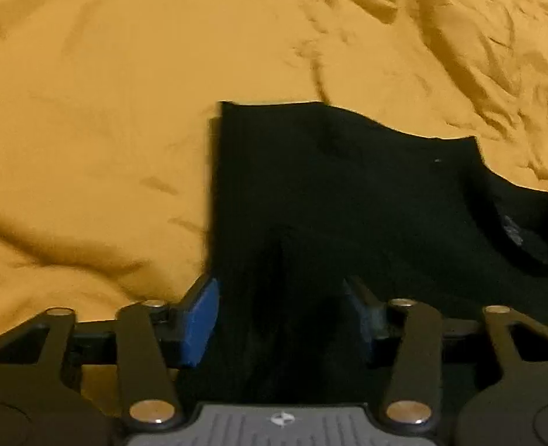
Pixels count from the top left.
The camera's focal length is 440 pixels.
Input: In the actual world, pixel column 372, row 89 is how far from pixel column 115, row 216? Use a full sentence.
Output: Pixel column 115, row 216 lies at a distance from pixel column 372, row 89 of about 0.276 m.
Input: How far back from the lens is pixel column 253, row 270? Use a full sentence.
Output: From the lens, pixel column 253, row 270 is about 0.194 m away.
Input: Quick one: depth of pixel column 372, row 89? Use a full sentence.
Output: The z-distance from the camera to pixel column 372, row 89 is 0.374 m.
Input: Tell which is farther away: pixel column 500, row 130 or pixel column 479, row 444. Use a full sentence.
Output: Of pixel column 500, row 130 and pixel column 479, row 444, the camera is farther from pixel column 500, row 130.
